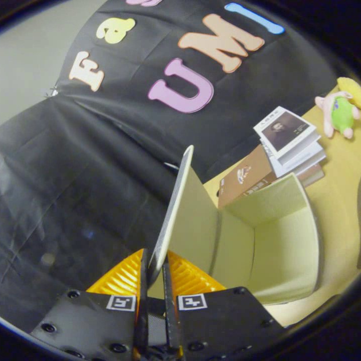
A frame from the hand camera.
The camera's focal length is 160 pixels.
**Question:** Would the spot at <269, 244> be more than 19 centimetres from the camera in this shot?
**Answer:** Yes.

**Question:** From where the camera stands, is the box seen at <283, 240> or the spot at <165, 161> closer?
**Answer:** The box seen at <283, 240>.

**Question:** I want the one farther from the camera, the spot at <280, 252> or the spot at <254, 161>.
**Answer:** The spot at <254, 161>.

**Question:** Quick one: depth of the spot at <140, 224>?
**Answer:** Roughly 76.9 centimetres.

